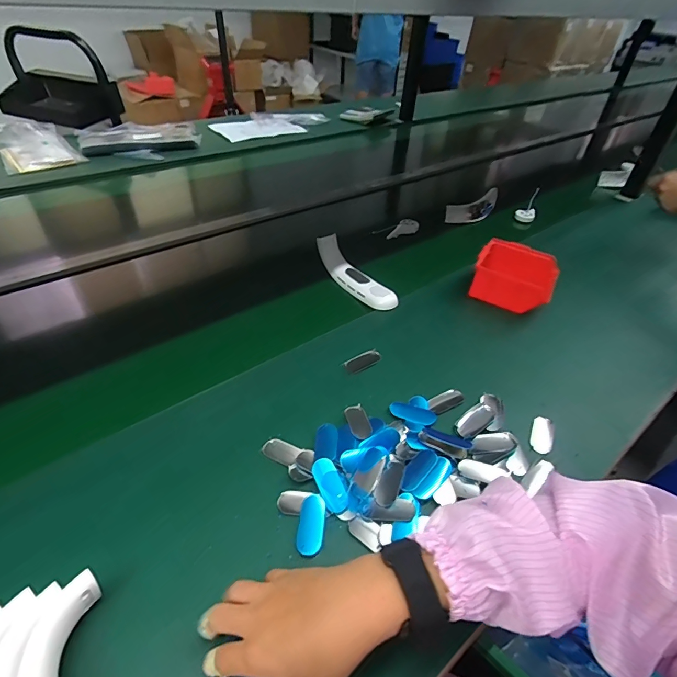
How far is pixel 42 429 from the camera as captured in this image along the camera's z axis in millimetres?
624

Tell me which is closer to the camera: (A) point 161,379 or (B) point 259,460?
(B) point 259,460

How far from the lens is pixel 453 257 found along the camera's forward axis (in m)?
0.874

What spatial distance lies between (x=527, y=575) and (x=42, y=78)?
73.93 inches

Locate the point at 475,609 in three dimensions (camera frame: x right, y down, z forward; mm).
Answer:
(92, 183, 273)

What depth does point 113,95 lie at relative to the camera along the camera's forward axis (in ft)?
4.309

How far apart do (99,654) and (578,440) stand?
1.817 ft

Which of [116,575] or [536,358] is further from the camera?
[536,358]

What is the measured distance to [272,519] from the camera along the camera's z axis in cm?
41.6

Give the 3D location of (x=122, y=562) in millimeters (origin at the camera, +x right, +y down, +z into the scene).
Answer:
(-204, 211, 382)

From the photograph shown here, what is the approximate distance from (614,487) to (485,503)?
0.305 ft

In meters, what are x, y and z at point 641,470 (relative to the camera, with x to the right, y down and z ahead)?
(0.950, 0.413, 1.271)

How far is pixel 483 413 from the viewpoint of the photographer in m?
0.517

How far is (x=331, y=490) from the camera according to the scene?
0.433 metres

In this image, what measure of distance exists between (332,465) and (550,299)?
457mm

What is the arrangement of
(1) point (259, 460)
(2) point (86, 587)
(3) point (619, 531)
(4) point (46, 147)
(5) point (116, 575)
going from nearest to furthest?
(3) point (619, 531) → (2) point (86, 587) → (5) point (116, 575) → (1) point (259, 460) → (4) point (46, 147)

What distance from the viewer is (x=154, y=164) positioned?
113.4 cm

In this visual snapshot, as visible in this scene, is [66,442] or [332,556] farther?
[66,442]

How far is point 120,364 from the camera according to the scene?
713 millimetres

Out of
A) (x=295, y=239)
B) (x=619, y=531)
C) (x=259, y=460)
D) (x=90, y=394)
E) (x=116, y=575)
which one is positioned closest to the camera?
(x=619, y=531)

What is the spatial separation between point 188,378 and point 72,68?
1.253 m

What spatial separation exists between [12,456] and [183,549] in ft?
1.233

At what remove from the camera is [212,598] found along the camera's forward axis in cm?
36.9
